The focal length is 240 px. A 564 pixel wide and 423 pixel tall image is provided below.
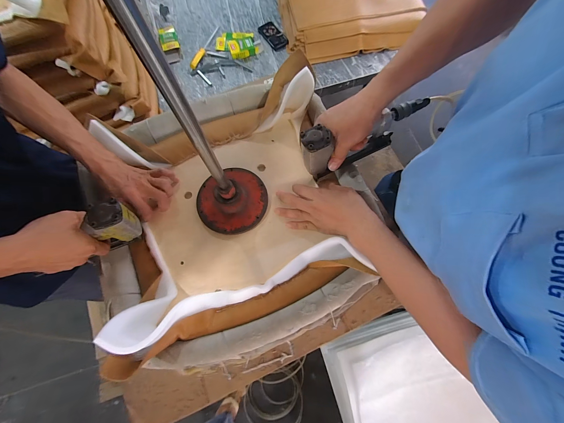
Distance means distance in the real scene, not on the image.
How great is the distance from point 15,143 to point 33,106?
151 mm

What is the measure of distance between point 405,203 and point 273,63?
3.282 ft

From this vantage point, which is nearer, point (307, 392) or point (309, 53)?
point (309, 53)

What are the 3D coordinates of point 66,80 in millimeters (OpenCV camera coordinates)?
(-649, -395, 726)

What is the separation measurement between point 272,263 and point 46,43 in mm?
809

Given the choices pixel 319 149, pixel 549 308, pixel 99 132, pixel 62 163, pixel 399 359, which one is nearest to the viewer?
pixel 549 308

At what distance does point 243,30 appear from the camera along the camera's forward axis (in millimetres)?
1143

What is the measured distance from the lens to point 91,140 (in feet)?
1.51

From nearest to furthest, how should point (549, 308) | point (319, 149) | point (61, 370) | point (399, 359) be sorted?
point (549, 308)
point (319, 149)
point (399, 359)
point (61, 370)

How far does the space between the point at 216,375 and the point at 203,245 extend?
242mm

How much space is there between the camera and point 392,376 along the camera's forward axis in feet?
2.94

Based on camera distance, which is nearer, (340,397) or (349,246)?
(349,246)

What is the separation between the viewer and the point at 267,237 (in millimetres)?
479

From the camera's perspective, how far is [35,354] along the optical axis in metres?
1.14

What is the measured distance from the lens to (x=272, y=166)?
0.54 m

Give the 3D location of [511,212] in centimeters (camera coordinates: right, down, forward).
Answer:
(16.4, 0.1, 17.3)

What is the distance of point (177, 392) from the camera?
17.32 inches

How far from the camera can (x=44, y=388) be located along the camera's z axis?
1.31m

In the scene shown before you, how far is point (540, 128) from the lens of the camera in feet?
0.55

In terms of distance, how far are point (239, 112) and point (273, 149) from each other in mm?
136

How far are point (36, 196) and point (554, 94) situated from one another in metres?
0.71

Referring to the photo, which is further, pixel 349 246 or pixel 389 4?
pixel 389 4

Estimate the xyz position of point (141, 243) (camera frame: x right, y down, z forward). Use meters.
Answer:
(-0.283, 0.064, 0.485)
